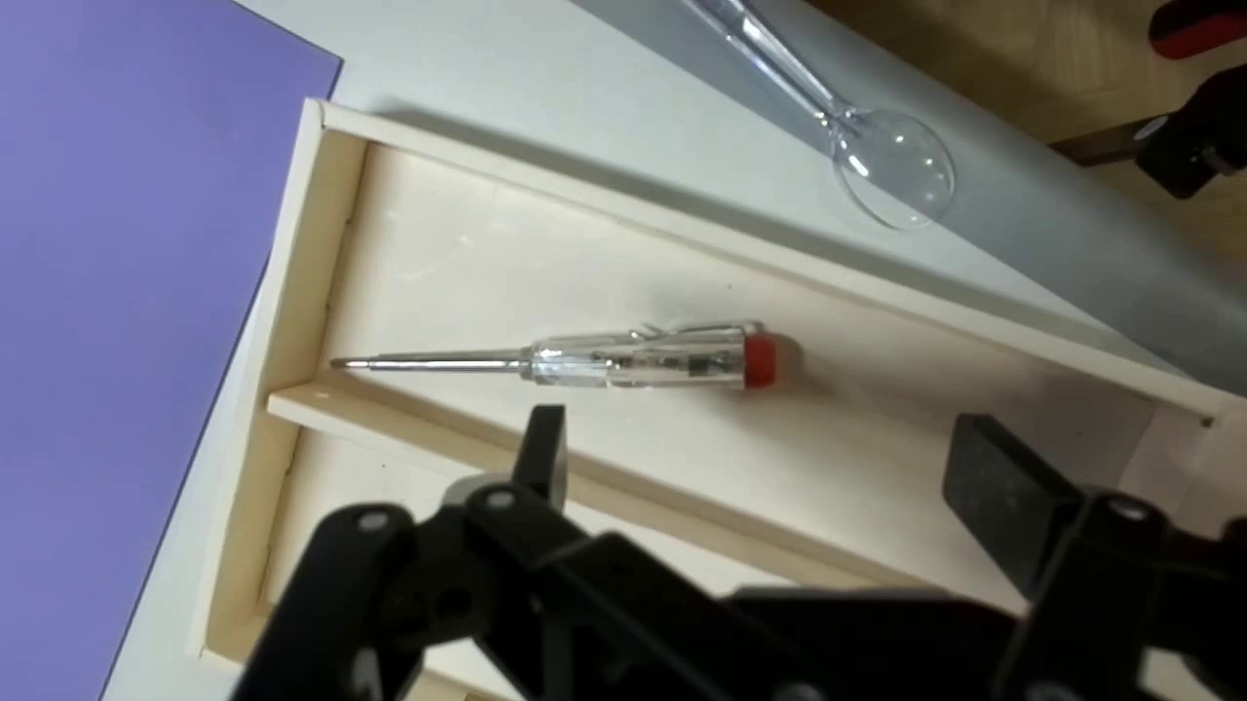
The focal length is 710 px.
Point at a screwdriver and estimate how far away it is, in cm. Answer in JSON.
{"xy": [555, 363], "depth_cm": 21.8}
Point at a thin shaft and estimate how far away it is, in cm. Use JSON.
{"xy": [438, 361], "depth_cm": 22.9}
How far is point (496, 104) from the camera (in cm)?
21.4
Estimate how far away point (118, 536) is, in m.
0.26
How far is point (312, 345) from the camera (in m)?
0.23
